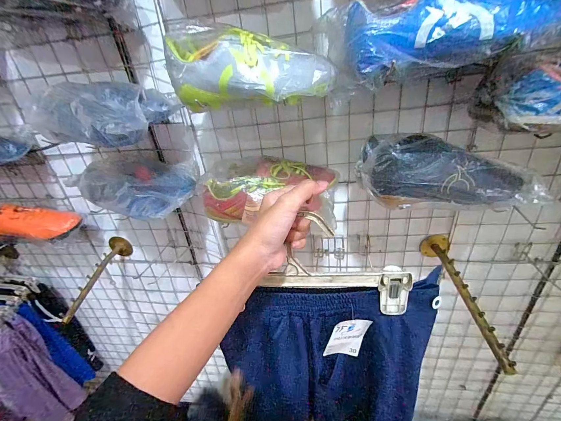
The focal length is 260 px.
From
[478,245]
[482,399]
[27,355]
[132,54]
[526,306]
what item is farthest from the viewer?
[482,399]

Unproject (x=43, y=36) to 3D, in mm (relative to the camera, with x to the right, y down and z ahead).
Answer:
(-482, -355, 526)

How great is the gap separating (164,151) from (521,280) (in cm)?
96.4

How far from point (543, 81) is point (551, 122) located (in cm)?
5.4

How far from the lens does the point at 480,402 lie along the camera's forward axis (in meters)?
0.955

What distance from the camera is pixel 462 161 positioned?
397 millimetres

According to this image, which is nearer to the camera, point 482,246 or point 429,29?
point 429,29

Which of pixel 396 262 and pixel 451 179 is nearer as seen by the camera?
pixel 451 179

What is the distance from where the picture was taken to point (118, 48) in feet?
1.741

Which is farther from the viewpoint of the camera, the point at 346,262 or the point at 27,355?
the point at 27,355

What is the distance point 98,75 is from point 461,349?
1.277 m

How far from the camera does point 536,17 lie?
0.293 meters

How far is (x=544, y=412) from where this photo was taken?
0.931m

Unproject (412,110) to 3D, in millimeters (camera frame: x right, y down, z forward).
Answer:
(267, -202, 523)

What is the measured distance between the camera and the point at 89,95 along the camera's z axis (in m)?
0.458

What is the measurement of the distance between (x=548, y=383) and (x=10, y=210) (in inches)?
66.08

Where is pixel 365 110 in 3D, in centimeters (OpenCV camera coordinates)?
(17.3, -20.5, 53.0)

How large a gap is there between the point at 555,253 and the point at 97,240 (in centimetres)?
125.5

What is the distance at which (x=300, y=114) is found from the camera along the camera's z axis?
0.550 meters

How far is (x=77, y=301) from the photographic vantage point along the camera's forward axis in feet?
2.123

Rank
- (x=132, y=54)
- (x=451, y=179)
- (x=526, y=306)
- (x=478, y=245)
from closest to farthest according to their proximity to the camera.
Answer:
(x=451, y=179) < (x=132, y=54) < (x=478, y=245) < (x=526, y=306)

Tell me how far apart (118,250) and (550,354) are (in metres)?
1.373

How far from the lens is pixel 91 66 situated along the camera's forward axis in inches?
22.25
